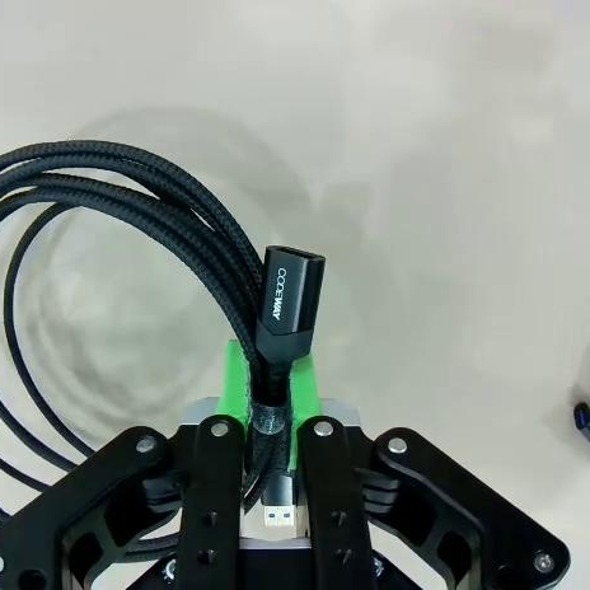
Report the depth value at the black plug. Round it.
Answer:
Approximately 13 cm
